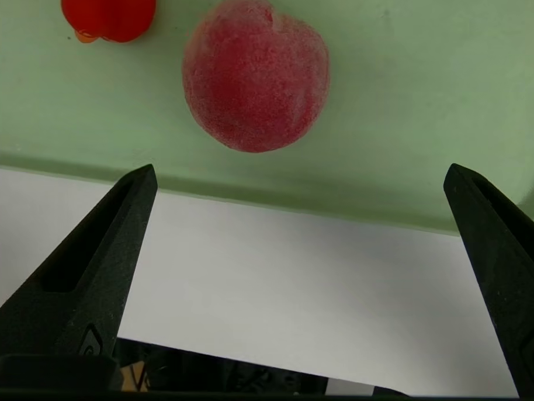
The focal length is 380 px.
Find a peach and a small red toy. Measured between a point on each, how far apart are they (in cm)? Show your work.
Peach: pixel (256, 52), depth ≈ 14.5 cm
Small red toy: pixel (108, 7), depth ≈ 18.6 cm
Offset in the image plane ≈ 8.3 cm
Depth offset = 18.6 - 14.5 = 4.1 cm
Distance = sqrt(offset in the image plane^2 + depth offset^2) = sqrt(8.3^2 + 4.1^2) = 9.3 cm
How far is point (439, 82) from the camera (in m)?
0.207
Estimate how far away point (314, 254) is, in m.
0.257
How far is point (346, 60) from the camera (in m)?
0.210
